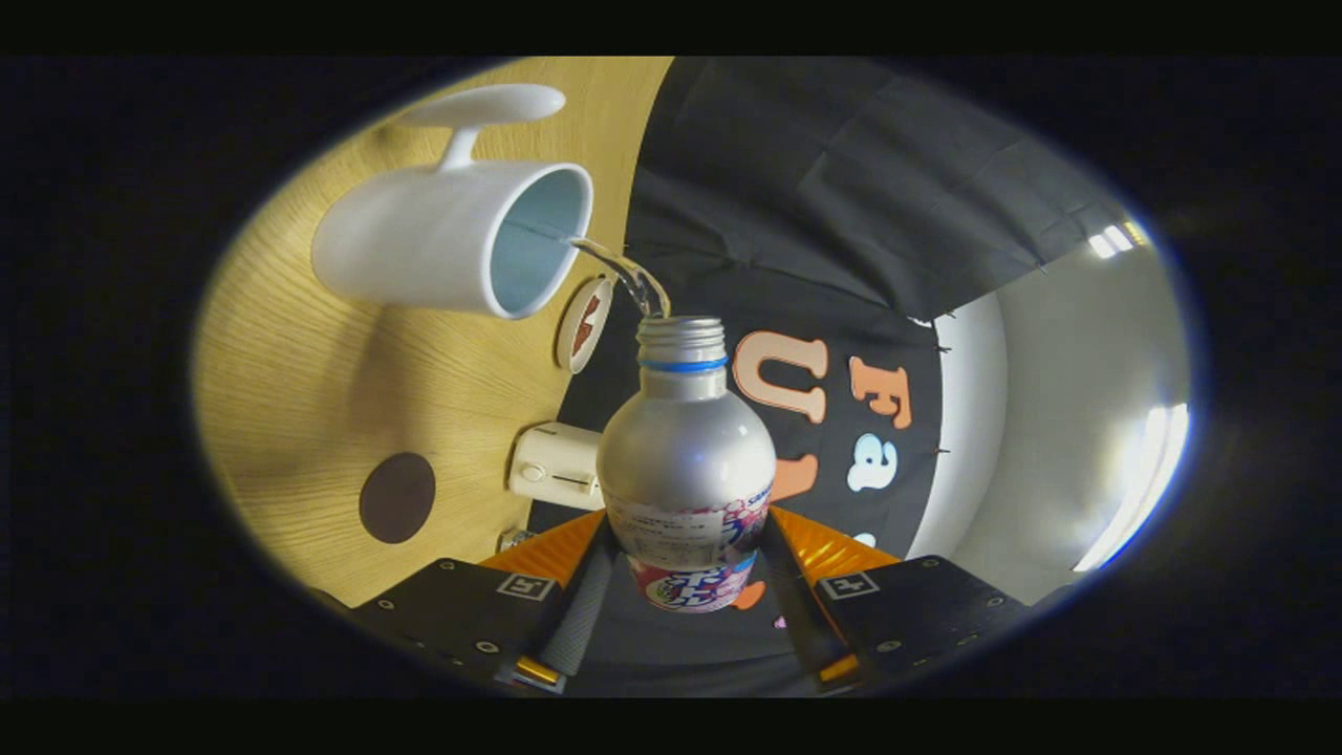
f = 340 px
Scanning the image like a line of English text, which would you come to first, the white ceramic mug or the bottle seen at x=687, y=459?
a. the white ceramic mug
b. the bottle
a. the white ceramic mug
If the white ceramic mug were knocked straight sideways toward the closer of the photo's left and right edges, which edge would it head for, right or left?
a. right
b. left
b. left
